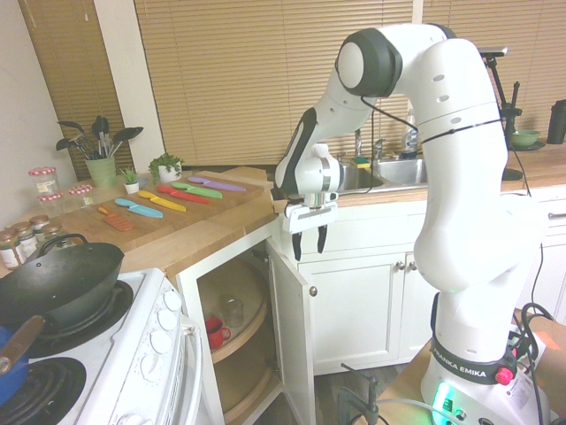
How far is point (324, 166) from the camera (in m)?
0.90
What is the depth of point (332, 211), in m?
1.10
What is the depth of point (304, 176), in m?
0.89
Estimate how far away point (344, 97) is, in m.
0.69
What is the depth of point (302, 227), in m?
1.03
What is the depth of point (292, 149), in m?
0.84
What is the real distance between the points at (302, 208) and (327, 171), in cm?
16.0
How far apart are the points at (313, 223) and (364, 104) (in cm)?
44.2
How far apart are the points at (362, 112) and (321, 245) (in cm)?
50.5
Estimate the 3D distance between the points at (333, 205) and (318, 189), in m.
0.19
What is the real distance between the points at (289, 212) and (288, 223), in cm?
3.3
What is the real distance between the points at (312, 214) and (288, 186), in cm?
19.6
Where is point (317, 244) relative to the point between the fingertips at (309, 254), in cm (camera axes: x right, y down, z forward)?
3.0, -2.9, 1.9
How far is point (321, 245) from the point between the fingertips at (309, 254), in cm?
4.9
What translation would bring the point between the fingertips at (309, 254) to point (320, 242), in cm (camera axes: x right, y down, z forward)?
3.7, -3.9, 0.7
